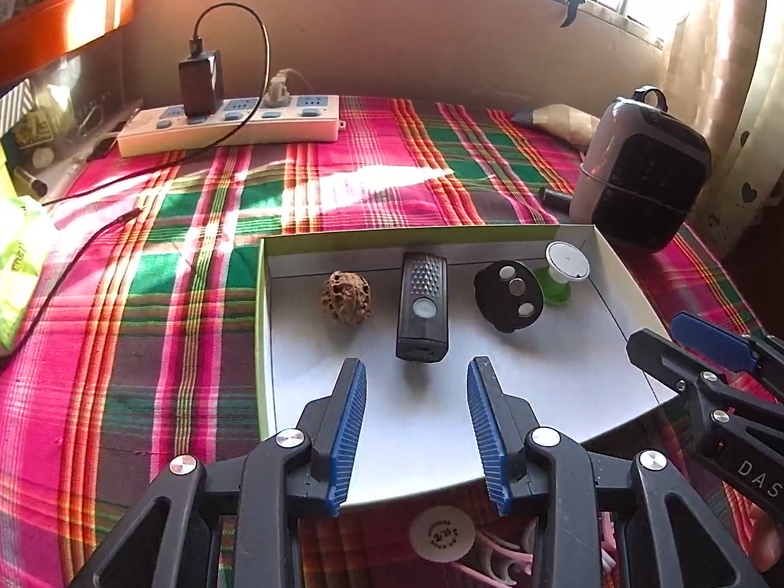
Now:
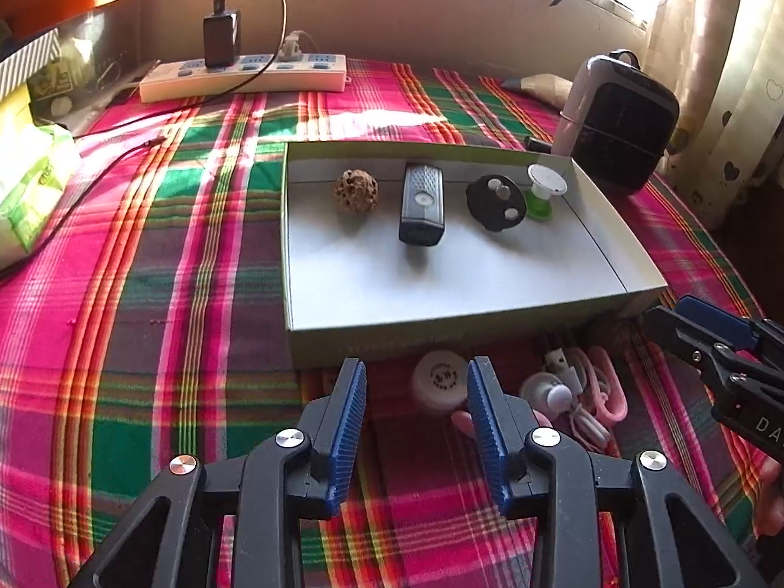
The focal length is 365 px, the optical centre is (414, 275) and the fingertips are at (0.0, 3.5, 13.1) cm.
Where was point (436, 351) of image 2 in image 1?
[435, 507]
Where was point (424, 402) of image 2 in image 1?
[422, 556]
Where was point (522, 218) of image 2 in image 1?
[538, 314]
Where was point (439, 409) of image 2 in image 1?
[438, 561]
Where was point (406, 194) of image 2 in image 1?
[404, 299]
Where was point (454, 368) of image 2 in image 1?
[455, 525]
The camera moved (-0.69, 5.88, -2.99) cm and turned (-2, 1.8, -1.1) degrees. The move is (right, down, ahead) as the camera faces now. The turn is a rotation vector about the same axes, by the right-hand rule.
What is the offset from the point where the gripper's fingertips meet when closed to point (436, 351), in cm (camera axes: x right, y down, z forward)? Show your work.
In image 1: (435, 507)
Lens distortion: too large to triangulate
Depth: about 16.6 cm
Right of the camera = (x - centre x) * depth / focal length = (436 - 414) * 16.6 / 365 = 1.0 cm
Down from the camera = (y - centre y) * depth / focal length = (351 - 275) * 16.6 / 365 = 3.5 cm
Offset = (right, down, depth) - fingertips = (1.0, 3.5, 16.6) - (0.0, 3.5, 13.1) = (1.0, 0.0, 3.5) cm
Would closing now pinch that exact spot? no
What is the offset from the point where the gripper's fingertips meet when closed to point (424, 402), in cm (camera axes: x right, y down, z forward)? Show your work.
In image 1: (422, 556)
Lens distortion: too large to triangulate
Depth: about 15.2 cm
Right of the camera: about 0.4 cm
Down from the camera: about 5.5 cm
Offset = (right, down, depth) - fingertips = (0.4, 5.5, 15.2) - (0.0, 3.5, 13.1) = (0.4, 2.0, 2.1) cm
Would closing now pinch that exact spot? no
